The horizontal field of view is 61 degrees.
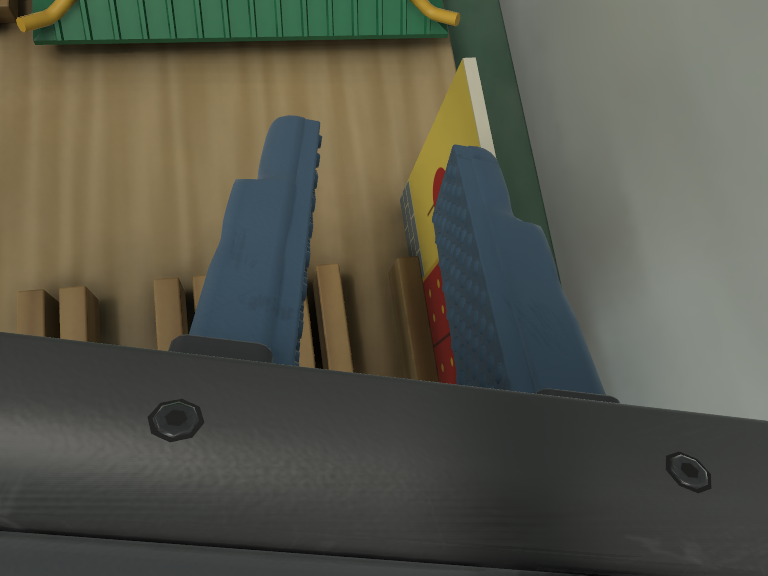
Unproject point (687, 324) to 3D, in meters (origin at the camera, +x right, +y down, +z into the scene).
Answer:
(0.122, 0.015, 0.265)

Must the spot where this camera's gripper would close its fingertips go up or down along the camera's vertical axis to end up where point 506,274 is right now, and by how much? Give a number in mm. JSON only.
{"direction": "down", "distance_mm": 25}

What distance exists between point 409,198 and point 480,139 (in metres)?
0.10

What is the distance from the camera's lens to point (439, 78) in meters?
0.34

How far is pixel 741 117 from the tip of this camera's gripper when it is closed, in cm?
14.9

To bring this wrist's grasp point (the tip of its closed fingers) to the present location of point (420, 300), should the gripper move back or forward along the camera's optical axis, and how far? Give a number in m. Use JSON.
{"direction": "forward", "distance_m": 0.129}

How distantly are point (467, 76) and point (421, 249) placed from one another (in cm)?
9.1

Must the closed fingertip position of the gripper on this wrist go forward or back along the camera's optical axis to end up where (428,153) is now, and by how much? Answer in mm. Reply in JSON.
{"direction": "forward", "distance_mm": 103}

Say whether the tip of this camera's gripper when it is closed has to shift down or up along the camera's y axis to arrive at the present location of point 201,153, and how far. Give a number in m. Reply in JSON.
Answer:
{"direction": "up", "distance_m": 0.035}

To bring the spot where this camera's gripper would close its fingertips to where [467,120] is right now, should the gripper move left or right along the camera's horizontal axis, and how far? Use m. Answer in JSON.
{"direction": "right", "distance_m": 0.027}

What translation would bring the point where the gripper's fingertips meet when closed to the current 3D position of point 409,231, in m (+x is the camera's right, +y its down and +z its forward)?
(0.013, 0.001, 0.146)

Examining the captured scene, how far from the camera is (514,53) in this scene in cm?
39.8

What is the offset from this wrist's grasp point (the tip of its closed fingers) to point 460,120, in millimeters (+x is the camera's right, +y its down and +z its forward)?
(26, -27, 62)

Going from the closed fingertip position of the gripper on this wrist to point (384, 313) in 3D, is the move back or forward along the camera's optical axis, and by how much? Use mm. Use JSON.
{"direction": "forward", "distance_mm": 147}

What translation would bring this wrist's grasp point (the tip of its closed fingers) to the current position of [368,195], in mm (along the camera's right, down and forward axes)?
(-6, -17, 161)

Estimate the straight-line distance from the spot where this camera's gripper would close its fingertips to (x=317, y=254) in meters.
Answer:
0.15

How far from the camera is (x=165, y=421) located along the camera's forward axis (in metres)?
0.06

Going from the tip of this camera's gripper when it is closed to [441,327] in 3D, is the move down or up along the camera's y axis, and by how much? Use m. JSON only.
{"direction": "down", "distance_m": 0.042}

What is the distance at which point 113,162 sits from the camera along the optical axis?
0.966ft
